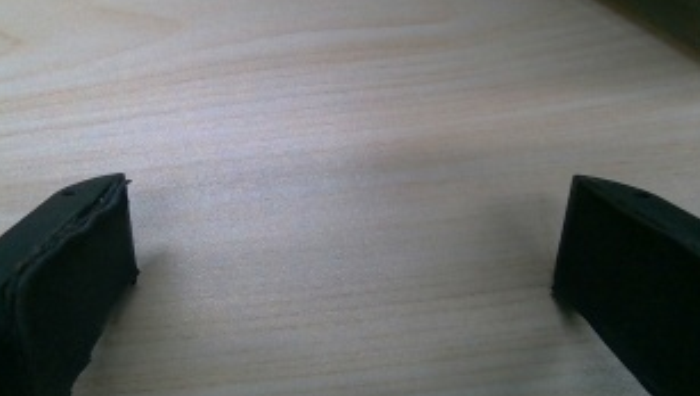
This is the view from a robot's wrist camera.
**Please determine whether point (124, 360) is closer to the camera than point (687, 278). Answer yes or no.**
no

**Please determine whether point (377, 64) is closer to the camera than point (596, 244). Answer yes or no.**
no

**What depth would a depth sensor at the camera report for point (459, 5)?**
6.1 inches

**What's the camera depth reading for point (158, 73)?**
5.3 inches

